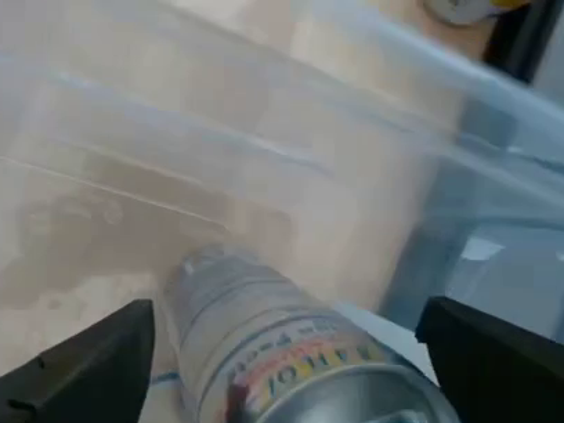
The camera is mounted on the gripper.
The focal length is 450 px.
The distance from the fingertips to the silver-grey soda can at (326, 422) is 1 inch.
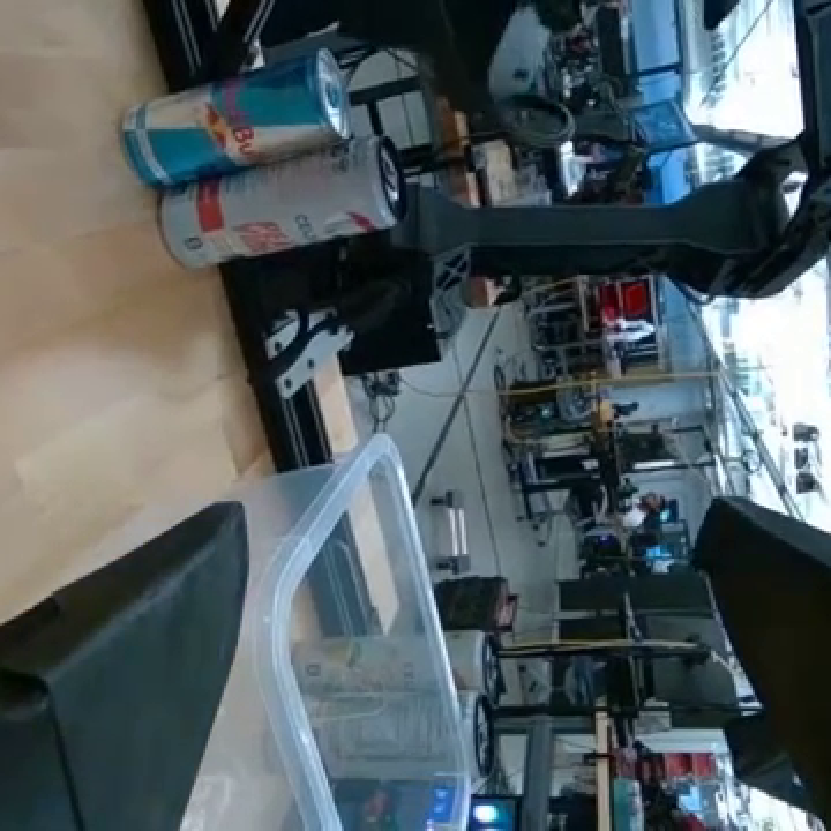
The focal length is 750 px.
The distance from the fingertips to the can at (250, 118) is 15 inches.
